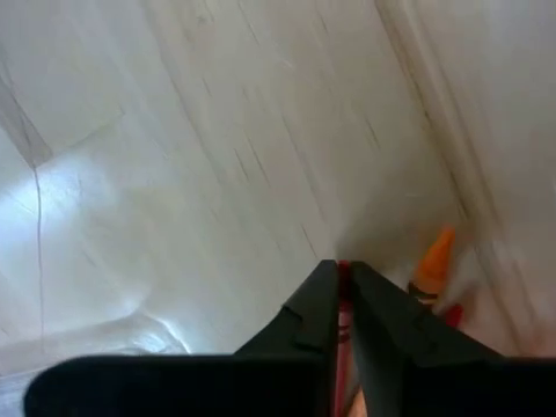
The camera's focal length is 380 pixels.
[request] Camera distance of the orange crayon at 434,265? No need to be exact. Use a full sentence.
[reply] The distance between the camera and the orange crayon at 434,265 comes out to 4 inches.
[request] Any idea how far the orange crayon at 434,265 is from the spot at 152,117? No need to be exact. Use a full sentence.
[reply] The spot at 152,117 lies at a distance from the orange crayon at 434,265 of about 4 inches.
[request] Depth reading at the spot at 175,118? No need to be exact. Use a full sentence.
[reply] By my estimate, the spot at 175,118 is 4 inches from the camera.
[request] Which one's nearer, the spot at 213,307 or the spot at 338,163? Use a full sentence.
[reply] In the comparison between the spot at 213,307 and the spot at 338,163, the closer to the camera is the spot at 338,163.
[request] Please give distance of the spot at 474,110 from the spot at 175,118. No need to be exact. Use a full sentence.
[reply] Measured in 3D, the distance from the spot at 474,110 to the spot at 175,118 is 3 inches.
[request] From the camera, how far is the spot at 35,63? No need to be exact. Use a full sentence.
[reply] The spot at 35,63 has a depth from the camera of 5 inches.
